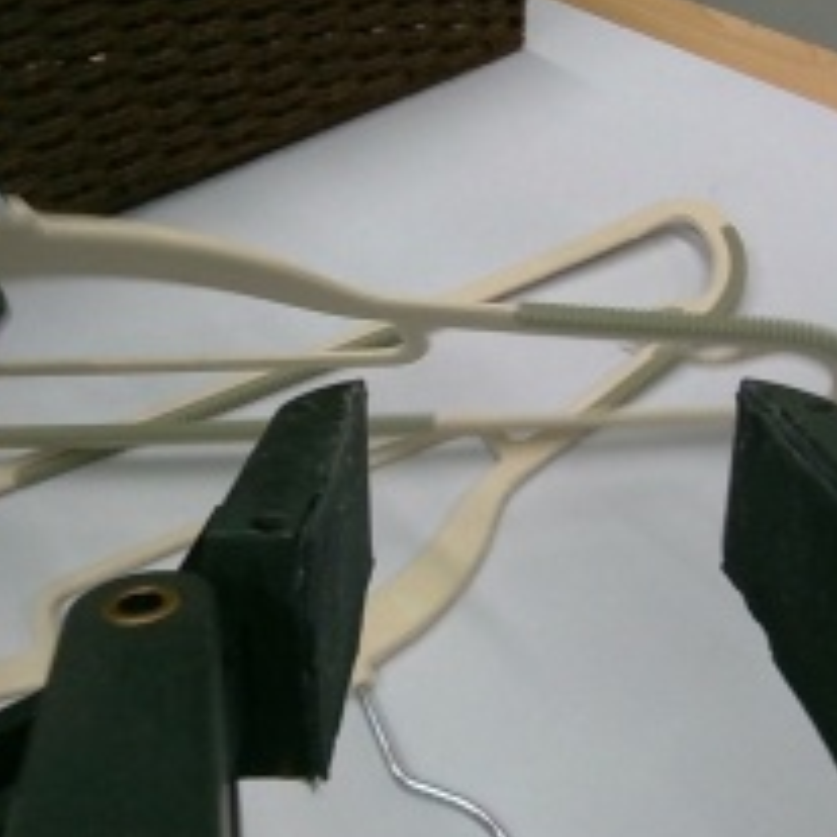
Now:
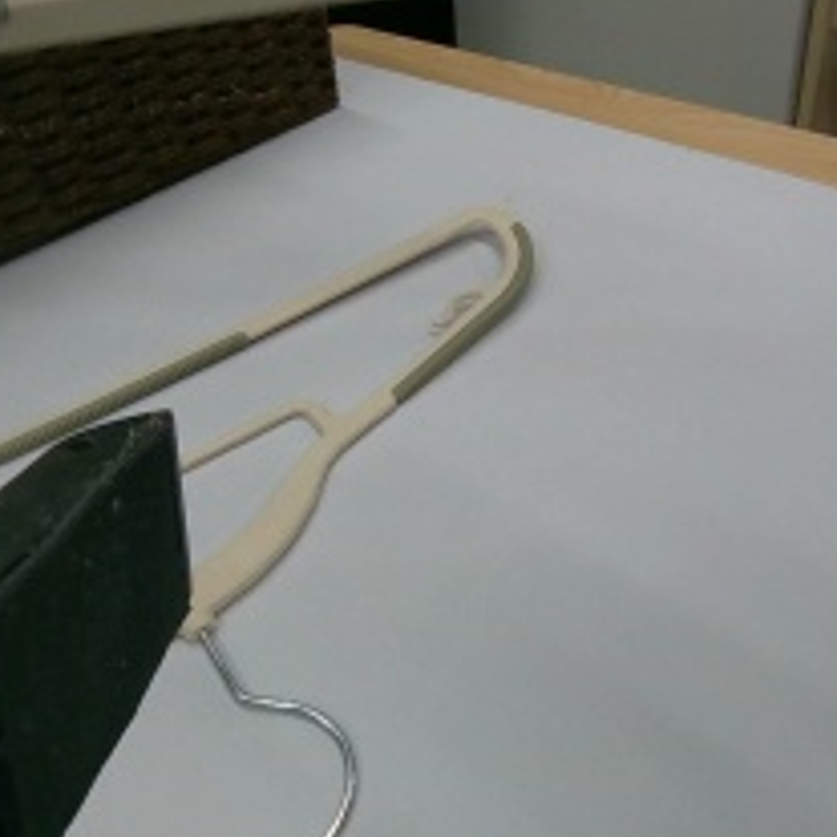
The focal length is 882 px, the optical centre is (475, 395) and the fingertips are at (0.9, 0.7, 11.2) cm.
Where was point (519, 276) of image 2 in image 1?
[730, 293]
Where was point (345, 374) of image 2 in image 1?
[528, 387]
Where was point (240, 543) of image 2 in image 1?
[404, 584]
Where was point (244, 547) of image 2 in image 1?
[407, 591]
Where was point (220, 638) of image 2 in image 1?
[379, 697]
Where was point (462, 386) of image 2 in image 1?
[653, 421]
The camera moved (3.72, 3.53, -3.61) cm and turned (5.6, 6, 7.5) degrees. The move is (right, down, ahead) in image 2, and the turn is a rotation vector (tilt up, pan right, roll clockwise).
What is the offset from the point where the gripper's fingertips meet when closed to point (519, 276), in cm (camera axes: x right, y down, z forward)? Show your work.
In image 1: (730, 293)
Lens distortion: small
Corrected for the turn = (730, 293) rotated by (-5.6, -6, -7.5) degrees = (622, 355)
Parallax in x = 622 - 519 = 103 px
Pixels from centre = 622 - 475 = 147 px
Depth = (focal length * move right - pixels from centre * move ahead) / parallax = (882 * 3.72 - 147 * (-3.61)) / 103 = (3281.04 - (-530.67)) / 103 = 3811.71 / 103 = 37.0 cm
Right of the camera = (x - centre x) * depth / focal length = (519 - 475) * 37.0 / 882 = 1.8 cm
Down from the camera = (y - centre y) * depth / focal length = (276 - 395) * 37.0 / 882 = -5.0 cm
Offset = (right, down, depth) - fingertips = (1.8, -5.0, 37.0) - (0.9, 0.7, 11.2) = (0.9, -5.7, 25.8) cm
Between the fingers? no
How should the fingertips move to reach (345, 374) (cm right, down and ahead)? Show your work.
In image 1: (528, 387)
Lens distortion: small
Corrected for the turn = (528, 387) rotated by (-5.6, -6, -7.5) degrees = (440, 472)
Parallax in y = 472 - 374 = 98 px
Pixels from centre = 472 - 395 = 77 px
Depth = (focal length * move down - pixels from centre * move ahead) / parallax = (882 * 3.53 - 77 * (-3.61)) / 98 = (3113.46 - (-277.97)) / 98 = 3391.43 / 98 = 34.6 cm
Right of the camera = (x - centre x) * depth / focal length = (345 - 475) * 34.6 / 882 = -5.1 cm
Down from the camera = (y - centre y) * depth / focal length = (374 - 395) * 34.6 / 882 = -0.8 cm
Offset = (right, down, depth) - fingertips = (-5.1, -0.8, 34.6) - (0.9, 0.7, 11.2) = (-6.0, -1.5, 23.4) cm
Between the fingers? no
